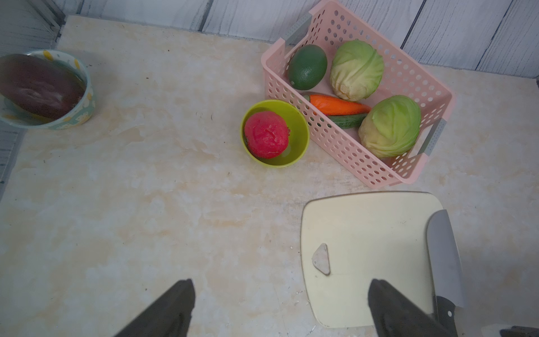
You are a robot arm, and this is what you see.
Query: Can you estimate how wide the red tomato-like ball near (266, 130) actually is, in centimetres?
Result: It measures about 6.6 centimetres.
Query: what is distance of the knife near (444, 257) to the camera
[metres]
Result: 0.334 metres from the camera.
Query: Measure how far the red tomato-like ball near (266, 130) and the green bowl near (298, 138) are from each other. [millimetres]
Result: Best guess: 68 millimetres.
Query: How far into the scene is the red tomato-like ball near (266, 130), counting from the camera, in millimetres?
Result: That's 276 millimetres.
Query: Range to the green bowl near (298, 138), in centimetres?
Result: Roughly 32.0 centimetres from the viewpoint.
